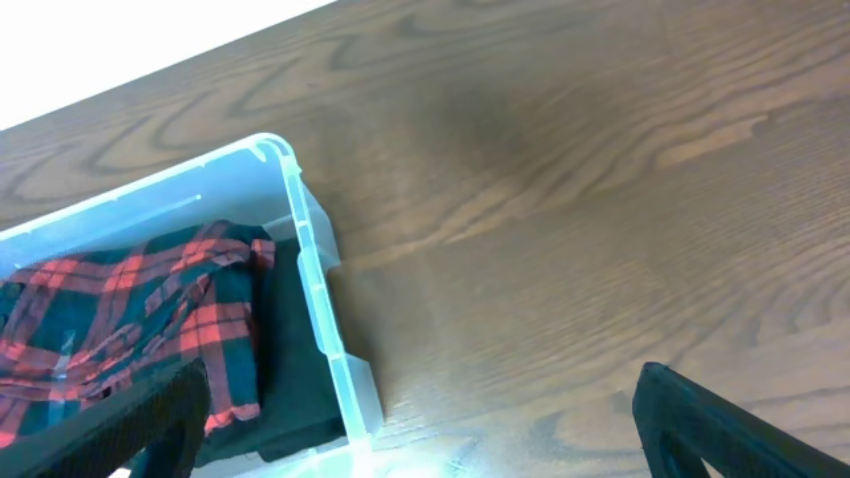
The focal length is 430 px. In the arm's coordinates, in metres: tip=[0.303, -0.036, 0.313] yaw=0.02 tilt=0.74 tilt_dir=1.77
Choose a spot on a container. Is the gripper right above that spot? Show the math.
Container: pixel (237, 185)
Spot straight below the gripper: (477, 375)
Gap right in the picture ≈ -0.204 m
Gap up in the picture ≈ 0.159 m
Picture right, in the arm's axes = (cos(yaw), sin(yaw)) = (cos(0.02), sin(0.02)) = (1.000, 0.020)
Picture up, in the arm's axes = (-sin(yaw), cos(yaw)) = (-0.020, 1.000)
Move = gap right × picture right + gap up × picture up = -0.204 × (1.000, 0.020) + 0.159 × (-0.020, 1.000) = (-0.207, 0.155) m
Goal = tip + move = (0.303, -0.036) + (-0.207, 0.155) = (0.096, 0.119) m
Distance to move = √((-0.207)² + 0.155²) = 0.259 m
Lined up (within 0.02 m)? 0.259 ≥ 0.02, so no
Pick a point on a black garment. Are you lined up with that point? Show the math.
Black garment: pixel (296, 424)
Spot straight below the gripper: (477, 375)
Gap right in the picture ≈ -0.143 m
Gap up in the picture ≈ -0.039 m
Picture right, in the arm's axes = (cos(yaw), sin(yaw)) = (cos(0.02), sin(0.02)) = (1.000, 0.020)
Picture up, in the arm's axes = (-sin(yaw), cos(yaw)) = (-0.020, 1.000)
Move = gap right × picture right + gap up × picture up = -0.143 × (1.000, 0.020) + (-0.039) × (-0.020, 1.000) = (-0.142, -0.042) m
Goal = tip + move = (0.303, -0.036) + (-0.142, -0.042) = (0.161, -0.078) m
Distance to move = √((-0.142)² + (-0.042)²) = 0.148 m
Lined up (within 0.02 m)? 0.148 ≥ 0.02, so no
